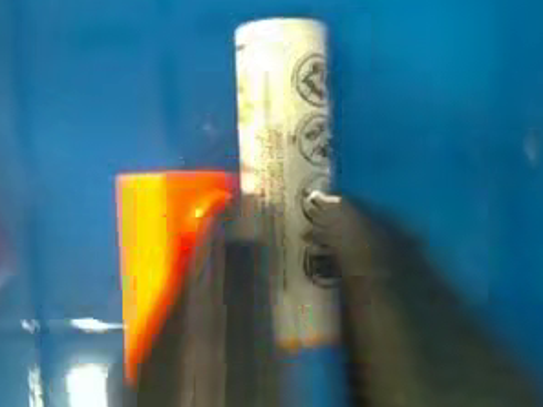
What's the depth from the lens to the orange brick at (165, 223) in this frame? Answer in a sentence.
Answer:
The orange brick at (165, 223) lies at roughly 0.108 metres from the camera.
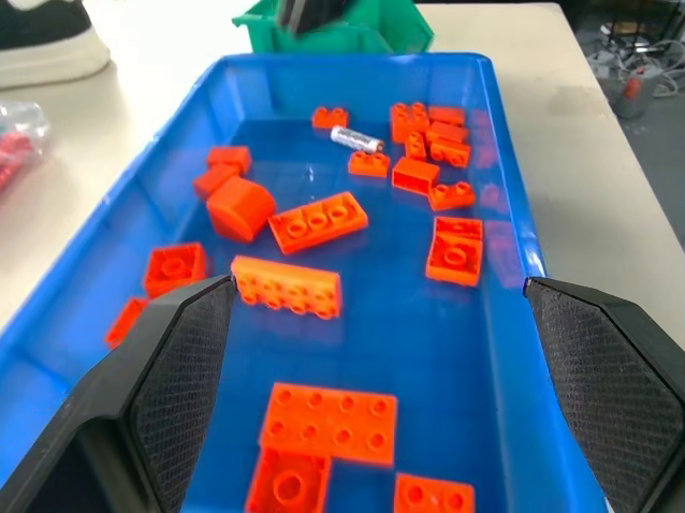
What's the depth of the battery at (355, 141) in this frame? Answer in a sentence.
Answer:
The battery at (355, 141) lies at roughly 0.332 metres from the camera.
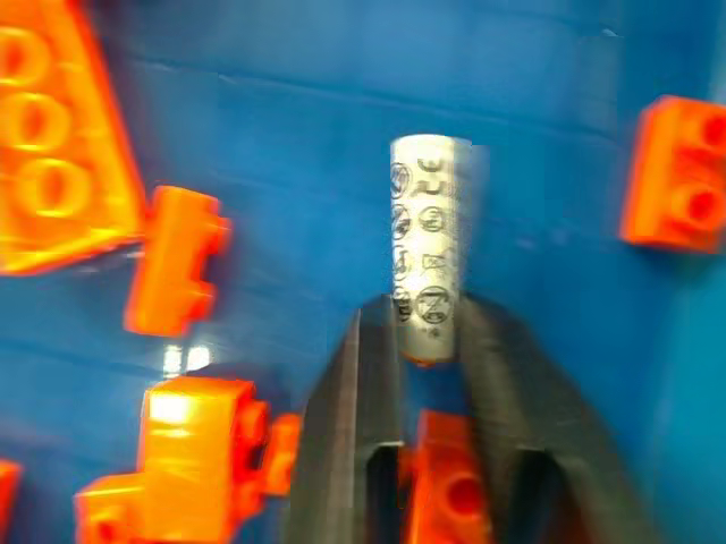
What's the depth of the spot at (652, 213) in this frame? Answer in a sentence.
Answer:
The spot at (652, 213) lies at roughly 0.100 metres from the camera.
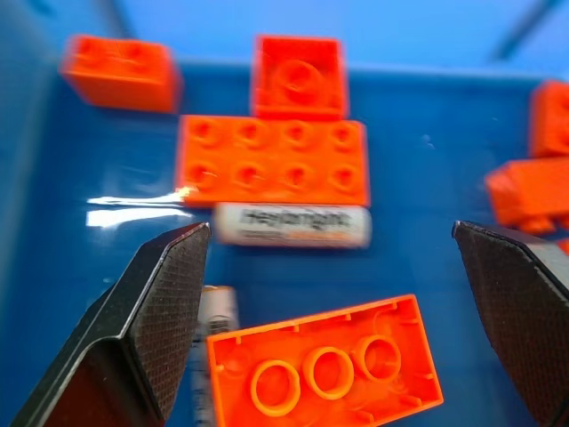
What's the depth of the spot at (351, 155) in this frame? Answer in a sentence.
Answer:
The spot at (351, 155) lies at roughly 0.129 metres from the camera.
